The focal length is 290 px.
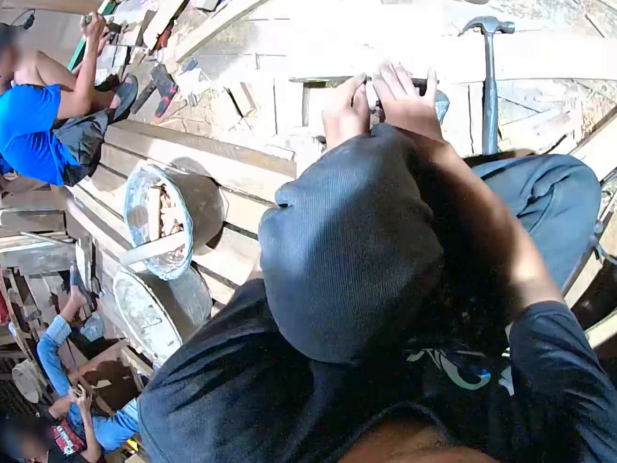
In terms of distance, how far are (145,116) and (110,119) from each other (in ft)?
0.496

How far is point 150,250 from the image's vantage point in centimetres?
60.8

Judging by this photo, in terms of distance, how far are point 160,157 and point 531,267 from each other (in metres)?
0.875

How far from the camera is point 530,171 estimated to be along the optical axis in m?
0.316

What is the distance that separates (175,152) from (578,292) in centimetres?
110.6

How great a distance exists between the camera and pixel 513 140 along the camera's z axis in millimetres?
460

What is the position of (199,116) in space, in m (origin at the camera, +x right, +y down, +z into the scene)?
(-0.348, -0.344, 0.791)

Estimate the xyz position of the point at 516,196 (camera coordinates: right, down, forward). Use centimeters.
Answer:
(29.4, -4.7, 32.9)

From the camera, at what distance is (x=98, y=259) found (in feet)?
4.882

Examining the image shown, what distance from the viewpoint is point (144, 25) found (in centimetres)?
75.0

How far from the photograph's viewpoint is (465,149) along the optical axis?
527 millimetres

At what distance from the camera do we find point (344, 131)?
406mm

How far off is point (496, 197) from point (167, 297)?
1.061 metres

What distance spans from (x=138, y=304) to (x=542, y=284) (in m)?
0.981

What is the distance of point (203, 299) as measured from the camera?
752 mm

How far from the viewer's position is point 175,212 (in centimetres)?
60.1

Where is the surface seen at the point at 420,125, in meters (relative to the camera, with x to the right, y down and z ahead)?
(0.156, -0.151, 0.365)

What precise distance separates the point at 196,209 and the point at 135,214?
0.208m
